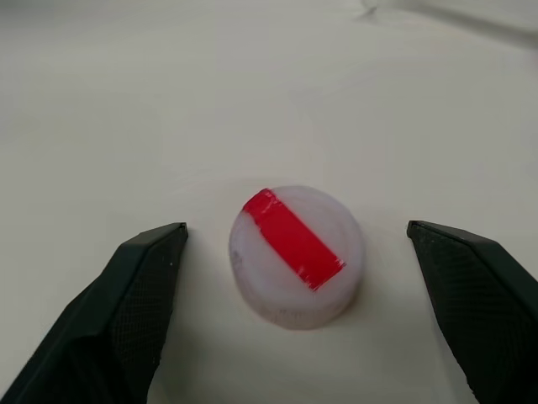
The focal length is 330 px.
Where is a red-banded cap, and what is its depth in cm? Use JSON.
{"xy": [296, 255], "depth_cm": 8.4}
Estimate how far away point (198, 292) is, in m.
0.093
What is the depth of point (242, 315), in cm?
8.9
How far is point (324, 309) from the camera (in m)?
0.083
